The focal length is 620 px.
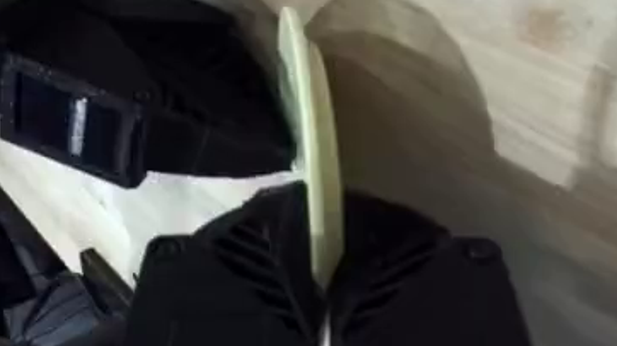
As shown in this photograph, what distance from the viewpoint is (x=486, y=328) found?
0.127 m

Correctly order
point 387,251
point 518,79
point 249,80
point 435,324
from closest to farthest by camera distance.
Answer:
point 435,324 < point 387,251 < point 518,79 < point 249,80

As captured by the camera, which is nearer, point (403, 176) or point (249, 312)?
point (249, 312)

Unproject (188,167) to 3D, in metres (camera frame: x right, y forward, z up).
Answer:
(-0.043, 0.225, 0.002)

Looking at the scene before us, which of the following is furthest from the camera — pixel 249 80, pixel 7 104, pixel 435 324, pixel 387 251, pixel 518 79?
pixel 249 80

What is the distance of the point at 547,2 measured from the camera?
16.0 cm

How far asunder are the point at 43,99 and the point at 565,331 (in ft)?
0.598

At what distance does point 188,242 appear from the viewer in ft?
0.512

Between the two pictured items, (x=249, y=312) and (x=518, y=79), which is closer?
(x=249, y=312)

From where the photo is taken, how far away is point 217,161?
22.8 cm

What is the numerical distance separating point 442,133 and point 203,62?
10.1 centimetres

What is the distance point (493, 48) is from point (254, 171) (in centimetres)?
10.1

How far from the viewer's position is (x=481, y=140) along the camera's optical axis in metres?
0.191

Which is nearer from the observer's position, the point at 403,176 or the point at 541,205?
the point at 541,205

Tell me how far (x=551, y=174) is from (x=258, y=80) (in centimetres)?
12.6

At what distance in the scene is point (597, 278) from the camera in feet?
0.578

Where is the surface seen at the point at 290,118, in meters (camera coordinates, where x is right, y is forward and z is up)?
(-0.007, 0.245, 0.022)

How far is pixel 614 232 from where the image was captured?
0.168 metres

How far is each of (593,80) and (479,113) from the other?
37mm

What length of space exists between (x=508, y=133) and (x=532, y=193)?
0.75 inches

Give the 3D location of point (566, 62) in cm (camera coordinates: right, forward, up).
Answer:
(6.8, 16.2, 2.9)

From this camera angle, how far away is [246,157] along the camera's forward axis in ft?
0.761

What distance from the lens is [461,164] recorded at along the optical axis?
0.656 feet
